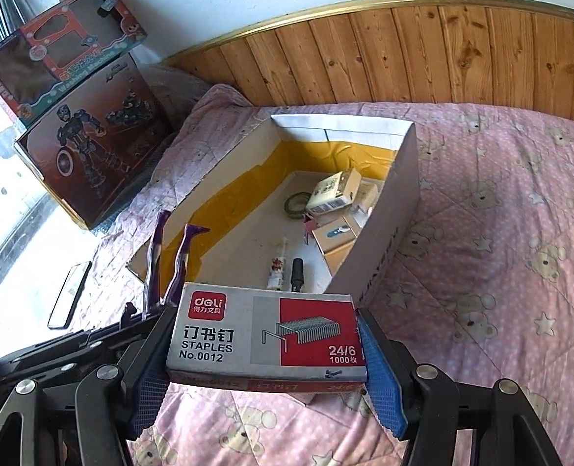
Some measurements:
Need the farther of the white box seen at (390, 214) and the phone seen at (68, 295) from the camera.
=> The phone.
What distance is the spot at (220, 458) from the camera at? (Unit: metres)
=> 0.243m.
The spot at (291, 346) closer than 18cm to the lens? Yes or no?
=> Yes.
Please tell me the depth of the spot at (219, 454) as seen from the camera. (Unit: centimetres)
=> 24.7cm.
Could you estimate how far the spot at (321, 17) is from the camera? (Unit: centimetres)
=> 50.5cm.
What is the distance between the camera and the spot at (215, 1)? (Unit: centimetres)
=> 56.3cm.
